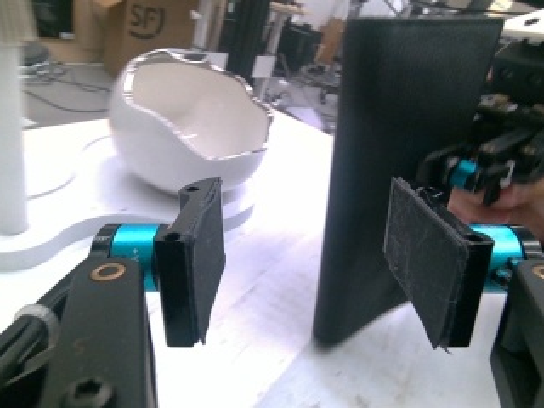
Please tell me whether the spot at (522, 306) or the spot at (226, 73) is farther from the camera.
Answer: the spot at (226, 73)
What distance separates the spot at (181, 264) from the camera? Report lengths in inches.
Answer: 2.9 inches
the depth at the spot at (65, 203)? Report lengths in inches.
Answer: 10.6 inches
